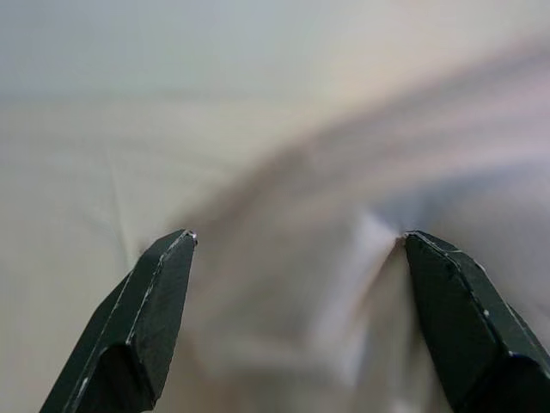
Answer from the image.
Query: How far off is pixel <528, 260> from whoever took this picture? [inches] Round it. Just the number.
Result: 4
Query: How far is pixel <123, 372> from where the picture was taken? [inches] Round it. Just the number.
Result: 3
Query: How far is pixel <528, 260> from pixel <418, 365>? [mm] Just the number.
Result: 39
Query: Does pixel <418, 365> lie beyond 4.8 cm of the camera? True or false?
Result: True.
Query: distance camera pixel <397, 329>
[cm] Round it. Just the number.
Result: 10
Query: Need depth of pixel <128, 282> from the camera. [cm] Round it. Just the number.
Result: 8
